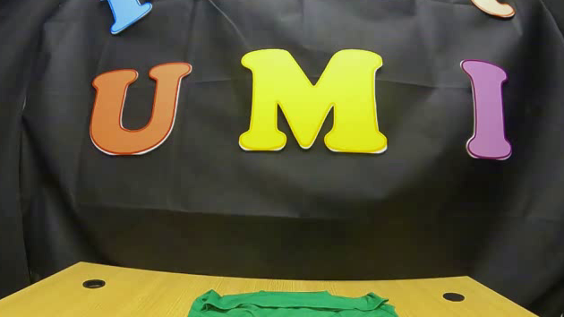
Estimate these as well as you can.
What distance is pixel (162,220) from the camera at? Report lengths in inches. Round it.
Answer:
around 25 in
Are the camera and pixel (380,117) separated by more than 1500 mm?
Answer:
no
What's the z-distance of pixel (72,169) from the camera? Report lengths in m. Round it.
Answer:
around 0.62 m
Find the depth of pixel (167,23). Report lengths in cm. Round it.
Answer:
around 71 cm
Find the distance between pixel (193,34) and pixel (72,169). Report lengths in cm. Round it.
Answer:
around 53 cm
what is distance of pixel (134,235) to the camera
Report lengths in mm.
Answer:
around 614 mm
